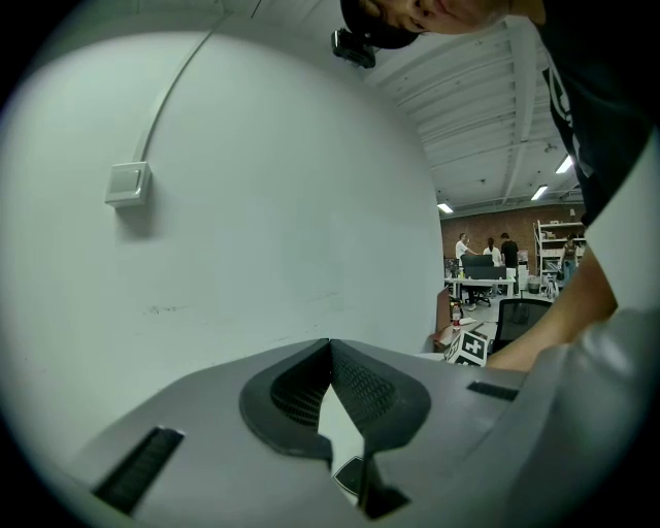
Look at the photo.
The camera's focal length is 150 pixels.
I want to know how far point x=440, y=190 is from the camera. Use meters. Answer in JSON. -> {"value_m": 3.383}
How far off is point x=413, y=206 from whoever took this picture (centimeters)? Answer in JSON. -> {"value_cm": 96.2}
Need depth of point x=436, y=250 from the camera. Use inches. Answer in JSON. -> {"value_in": 50.6}
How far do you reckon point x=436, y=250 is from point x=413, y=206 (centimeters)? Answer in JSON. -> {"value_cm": 59.3}
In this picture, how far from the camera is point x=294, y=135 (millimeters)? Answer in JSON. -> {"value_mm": 432}
